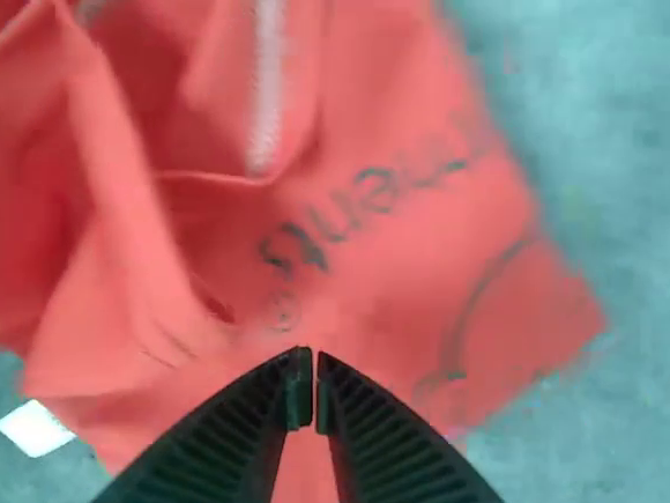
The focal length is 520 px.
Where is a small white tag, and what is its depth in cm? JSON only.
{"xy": [35, 428], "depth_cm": 18.0}
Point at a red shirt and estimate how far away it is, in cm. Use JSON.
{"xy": [349, 221], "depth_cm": 16.2}
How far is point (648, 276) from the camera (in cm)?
17.1
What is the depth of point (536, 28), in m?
0.146
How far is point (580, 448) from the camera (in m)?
0.191
